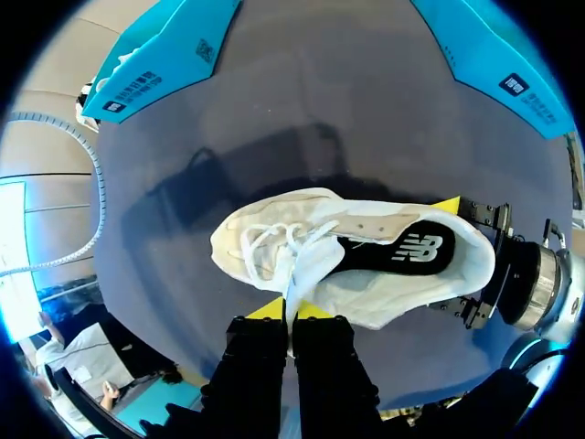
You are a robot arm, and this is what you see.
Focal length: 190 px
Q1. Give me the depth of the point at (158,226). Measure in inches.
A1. About 11.7 inches.

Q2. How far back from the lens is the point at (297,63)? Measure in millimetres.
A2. Depth: 210 millimetres.

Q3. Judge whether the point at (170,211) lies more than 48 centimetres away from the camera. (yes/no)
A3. No.

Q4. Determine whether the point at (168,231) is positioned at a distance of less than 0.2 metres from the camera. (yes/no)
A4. No.

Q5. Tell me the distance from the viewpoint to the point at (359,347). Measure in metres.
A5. 0.233 metres from the camera.

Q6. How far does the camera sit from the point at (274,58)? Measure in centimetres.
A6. Maybe 21.6 centimetres.

